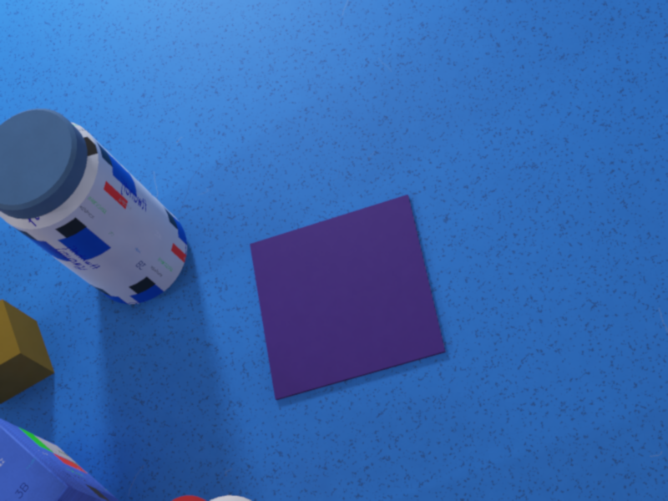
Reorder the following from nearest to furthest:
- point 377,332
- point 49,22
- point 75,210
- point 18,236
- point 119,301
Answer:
1. point 75,210
2. point 377,332
3. point 119,301
4. point 18,236
5. point 49,22

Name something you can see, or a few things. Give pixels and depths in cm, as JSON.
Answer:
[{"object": "jar", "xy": [86, 208], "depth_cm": 61.6}]

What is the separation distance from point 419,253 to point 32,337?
0.239 meters

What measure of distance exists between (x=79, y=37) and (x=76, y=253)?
0.756 ft

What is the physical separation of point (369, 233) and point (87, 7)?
11.23 inches

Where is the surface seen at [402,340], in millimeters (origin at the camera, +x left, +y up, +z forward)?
(-37, -49, 654)

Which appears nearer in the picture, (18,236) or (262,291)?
(262,291)

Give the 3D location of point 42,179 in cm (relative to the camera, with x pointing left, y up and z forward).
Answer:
(14.7, 3.6, 59.9)

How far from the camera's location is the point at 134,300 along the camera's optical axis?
706 millimetres

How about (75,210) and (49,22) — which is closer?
(75,210)

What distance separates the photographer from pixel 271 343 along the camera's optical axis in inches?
26.67

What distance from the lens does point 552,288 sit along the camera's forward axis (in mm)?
641

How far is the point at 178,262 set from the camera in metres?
0.706

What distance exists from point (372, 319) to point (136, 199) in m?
0.147

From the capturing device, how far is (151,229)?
2.206 ft

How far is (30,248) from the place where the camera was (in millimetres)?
759

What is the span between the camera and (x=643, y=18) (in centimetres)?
68.8

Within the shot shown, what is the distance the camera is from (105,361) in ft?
2.327
